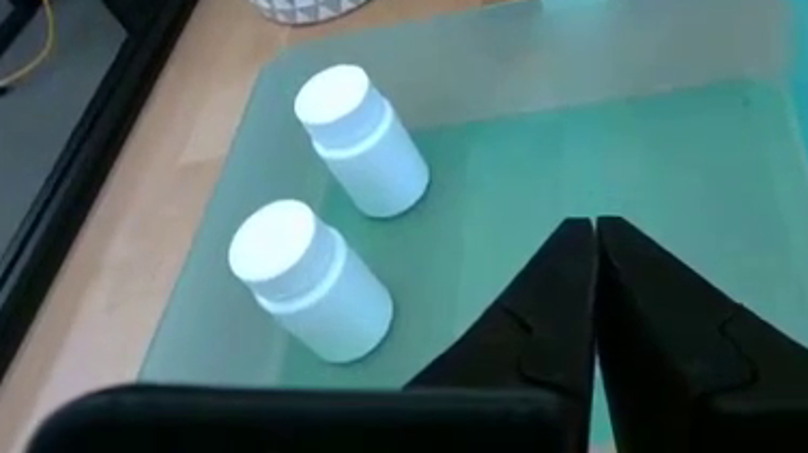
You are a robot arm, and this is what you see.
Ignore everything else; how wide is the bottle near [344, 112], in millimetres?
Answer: That'd be about 37 millimetres.
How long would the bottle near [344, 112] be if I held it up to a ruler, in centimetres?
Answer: 7.7 centimetres, roughly.
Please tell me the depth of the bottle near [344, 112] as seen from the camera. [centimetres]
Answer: Roughly 29.6 centimetres from the viewpoint.
